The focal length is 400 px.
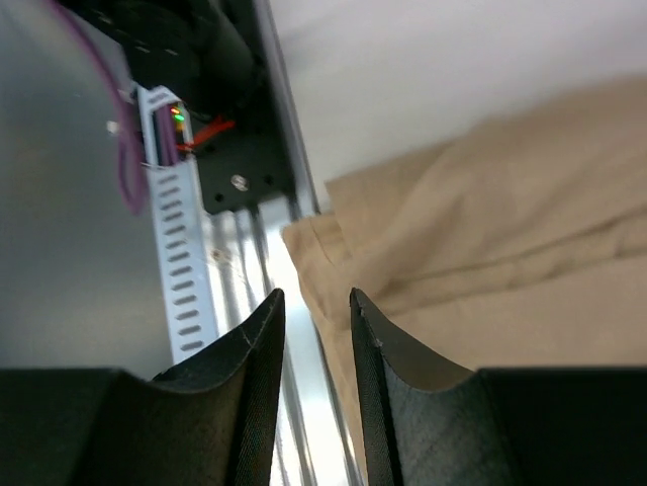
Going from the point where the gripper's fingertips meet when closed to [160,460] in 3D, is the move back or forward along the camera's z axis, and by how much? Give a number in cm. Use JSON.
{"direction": "back", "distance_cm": 10.5}

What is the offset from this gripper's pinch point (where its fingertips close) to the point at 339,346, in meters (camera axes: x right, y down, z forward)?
(0.013, 0.043, 0.097)

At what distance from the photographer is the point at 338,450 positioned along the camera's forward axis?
0.791 feet

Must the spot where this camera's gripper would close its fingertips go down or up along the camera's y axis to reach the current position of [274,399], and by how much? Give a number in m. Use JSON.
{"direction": "down", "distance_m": 0.024}

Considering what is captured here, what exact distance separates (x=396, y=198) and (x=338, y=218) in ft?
0.126

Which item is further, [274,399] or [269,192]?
[269,192]

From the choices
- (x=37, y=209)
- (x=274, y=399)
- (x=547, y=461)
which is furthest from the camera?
(x=37, y=209)

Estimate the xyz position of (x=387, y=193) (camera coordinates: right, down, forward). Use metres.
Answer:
(0.042, -0.032, 0.249)

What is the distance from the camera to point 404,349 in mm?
91

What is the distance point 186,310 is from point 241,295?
0.044 meters

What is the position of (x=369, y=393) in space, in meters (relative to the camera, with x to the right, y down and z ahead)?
(0.012, 0.037, 0.097)

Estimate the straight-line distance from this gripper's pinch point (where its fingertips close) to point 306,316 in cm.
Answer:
11.7

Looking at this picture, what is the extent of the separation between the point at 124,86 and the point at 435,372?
36.9cm

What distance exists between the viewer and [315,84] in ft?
0.960

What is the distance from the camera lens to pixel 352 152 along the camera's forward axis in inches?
10.80

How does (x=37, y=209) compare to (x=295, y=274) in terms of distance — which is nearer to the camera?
(x=295, y=274)

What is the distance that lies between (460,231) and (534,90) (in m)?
0.104

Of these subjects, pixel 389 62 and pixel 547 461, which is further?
pixel 389 62

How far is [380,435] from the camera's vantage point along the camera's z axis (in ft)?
0.261

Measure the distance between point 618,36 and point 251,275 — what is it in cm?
27.5

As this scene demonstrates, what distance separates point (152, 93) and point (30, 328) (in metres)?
0.221

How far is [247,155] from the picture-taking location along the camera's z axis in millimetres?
285

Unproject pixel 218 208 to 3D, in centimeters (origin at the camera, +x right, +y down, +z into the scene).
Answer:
(-7.4, -2.6, 28.5)

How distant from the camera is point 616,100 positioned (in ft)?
0.729

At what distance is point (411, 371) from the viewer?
0.077 metres

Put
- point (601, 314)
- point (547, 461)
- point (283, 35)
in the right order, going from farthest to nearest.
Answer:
point (283, 35) → point (601, 314) → point (547, 461)

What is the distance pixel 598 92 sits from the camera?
0.228 meters
